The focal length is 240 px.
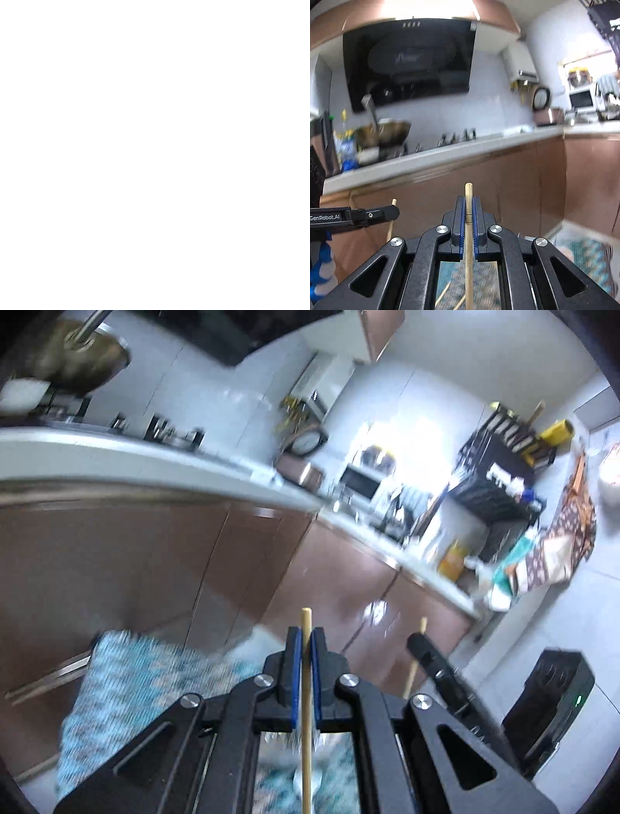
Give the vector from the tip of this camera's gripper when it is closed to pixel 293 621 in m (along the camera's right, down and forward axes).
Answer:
(-0.063, 0.218, 1.060)

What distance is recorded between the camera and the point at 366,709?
64 mm

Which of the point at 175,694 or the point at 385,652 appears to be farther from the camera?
the point at 385,652

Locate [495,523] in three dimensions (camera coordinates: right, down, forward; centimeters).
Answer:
(115.2, -29.8, 110.3)

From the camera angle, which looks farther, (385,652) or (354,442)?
(354,442)

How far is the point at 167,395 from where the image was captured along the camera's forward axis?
588 millimetres

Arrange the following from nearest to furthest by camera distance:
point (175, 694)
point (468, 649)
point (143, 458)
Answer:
point (143, 458), point (175, 694), point (468, 649)

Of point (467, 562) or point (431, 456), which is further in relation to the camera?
point (431, 456)

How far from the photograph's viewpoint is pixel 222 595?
0.707m

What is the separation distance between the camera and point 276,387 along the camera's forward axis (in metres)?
1.030

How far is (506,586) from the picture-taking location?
0.643 metres

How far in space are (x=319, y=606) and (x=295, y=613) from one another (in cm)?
13.5

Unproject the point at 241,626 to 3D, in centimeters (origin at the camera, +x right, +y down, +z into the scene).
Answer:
(-29.8, 24.8, 103.5)

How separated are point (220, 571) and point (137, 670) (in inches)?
14.23

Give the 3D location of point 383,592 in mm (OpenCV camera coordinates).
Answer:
(341, 95, 1021)

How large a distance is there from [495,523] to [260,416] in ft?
4.974

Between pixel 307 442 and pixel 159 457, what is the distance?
1337 millimetres

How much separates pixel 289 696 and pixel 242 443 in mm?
1339

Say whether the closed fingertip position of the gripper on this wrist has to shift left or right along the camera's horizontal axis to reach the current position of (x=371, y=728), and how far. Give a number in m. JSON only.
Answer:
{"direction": "right", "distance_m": 0.019}

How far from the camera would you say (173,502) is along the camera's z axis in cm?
34.6

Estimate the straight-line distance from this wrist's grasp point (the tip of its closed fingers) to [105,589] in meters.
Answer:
0.374

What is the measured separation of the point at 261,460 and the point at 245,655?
1.148 m

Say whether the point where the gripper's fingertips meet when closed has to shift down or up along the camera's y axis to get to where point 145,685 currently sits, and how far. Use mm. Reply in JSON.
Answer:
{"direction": "down", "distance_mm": 161}

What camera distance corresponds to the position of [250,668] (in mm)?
473

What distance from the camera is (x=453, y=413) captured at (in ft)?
3.888

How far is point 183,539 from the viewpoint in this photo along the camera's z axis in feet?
1.390

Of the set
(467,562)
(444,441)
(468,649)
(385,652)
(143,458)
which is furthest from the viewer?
(444,441)
